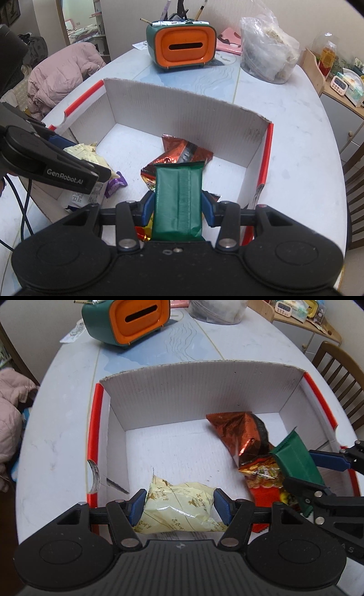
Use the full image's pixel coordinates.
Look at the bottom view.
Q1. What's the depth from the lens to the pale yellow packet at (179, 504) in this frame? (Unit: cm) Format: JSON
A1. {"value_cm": 12.6}

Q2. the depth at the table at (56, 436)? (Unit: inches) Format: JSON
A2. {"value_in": 10.1}

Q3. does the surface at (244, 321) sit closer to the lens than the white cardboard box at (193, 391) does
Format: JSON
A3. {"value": false}

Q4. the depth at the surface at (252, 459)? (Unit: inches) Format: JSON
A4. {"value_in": 7.2}

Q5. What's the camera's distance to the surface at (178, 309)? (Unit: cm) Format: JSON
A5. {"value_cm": 46.0}

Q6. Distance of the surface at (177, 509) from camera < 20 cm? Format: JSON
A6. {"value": true}

